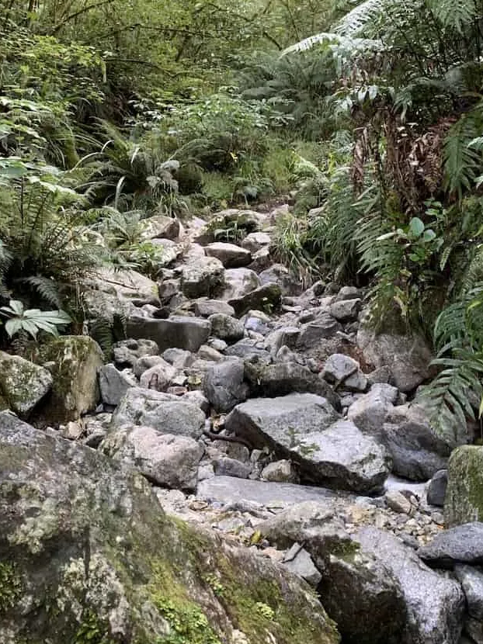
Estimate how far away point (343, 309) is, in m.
3.754
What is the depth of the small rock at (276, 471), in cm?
246.9
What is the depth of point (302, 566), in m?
1.715
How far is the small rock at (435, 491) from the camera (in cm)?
222.1
